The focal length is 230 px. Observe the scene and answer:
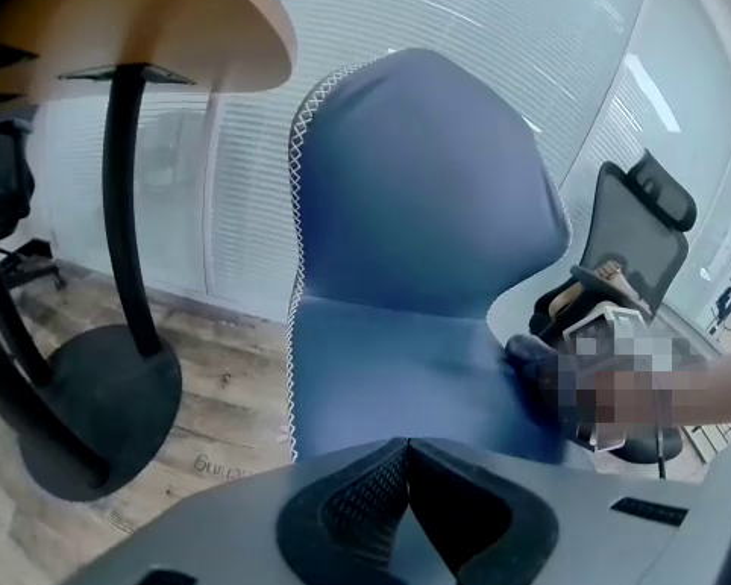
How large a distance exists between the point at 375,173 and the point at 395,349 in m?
0.212

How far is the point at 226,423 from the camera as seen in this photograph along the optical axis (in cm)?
48.9

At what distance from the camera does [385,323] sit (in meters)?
0.327

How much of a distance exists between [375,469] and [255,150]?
795 mm

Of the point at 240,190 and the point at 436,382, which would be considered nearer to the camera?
the point at 436,382

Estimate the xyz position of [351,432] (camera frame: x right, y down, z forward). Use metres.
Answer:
(-0.016, 0.122, 0.179)

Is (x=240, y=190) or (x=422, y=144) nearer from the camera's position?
(x=422, y=144)

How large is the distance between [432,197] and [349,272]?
0.475 ft

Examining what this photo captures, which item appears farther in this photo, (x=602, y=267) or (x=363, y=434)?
(x=602, y=267)

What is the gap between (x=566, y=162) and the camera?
530 mm

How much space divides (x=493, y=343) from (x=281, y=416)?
0.555 metres

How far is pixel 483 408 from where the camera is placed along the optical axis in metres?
0.238

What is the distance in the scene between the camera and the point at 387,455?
79 millimetres

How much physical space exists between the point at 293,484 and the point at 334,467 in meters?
0.017

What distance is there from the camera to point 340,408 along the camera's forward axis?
0.197 meters

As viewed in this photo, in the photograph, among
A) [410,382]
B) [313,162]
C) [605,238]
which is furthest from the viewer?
[605,238]

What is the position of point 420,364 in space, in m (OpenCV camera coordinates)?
(0.070, 0.092, 0.277)

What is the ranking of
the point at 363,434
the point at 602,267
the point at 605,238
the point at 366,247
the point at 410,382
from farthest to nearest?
1. the point at 605,238
2. the point at 602,267
3. the point at 366,247
4. the point at 410,382
5. the point at 363,434

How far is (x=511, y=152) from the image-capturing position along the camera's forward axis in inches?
11.46

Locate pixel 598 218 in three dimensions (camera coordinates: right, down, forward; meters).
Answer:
(0.683, -0.256, 0.478)

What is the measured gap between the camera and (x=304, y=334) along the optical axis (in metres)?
0.264

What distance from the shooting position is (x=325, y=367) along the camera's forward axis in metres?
0.233

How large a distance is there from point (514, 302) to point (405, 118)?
31.95 inches
